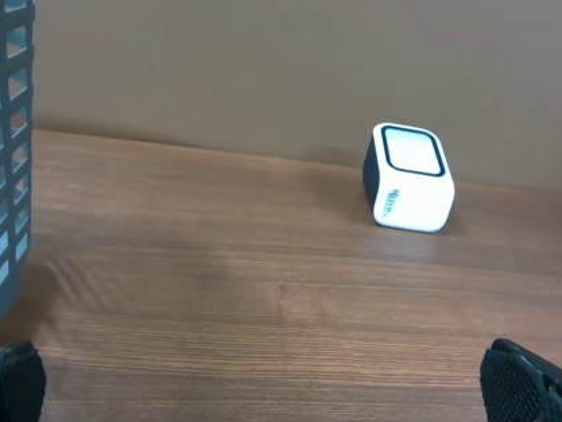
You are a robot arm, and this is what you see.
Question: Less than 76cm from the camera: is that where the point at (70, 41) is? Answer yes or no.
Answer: yes

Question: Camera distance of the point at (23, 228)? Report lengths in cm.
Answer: about 29.2cm

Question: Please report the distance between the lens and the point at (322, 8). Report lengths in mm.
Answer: about 534mm

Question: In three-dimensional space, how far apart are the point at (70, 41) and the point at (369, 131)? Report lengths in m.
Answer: about 0.408m

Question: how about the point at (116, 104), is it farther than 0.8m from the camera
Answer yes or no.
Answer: no

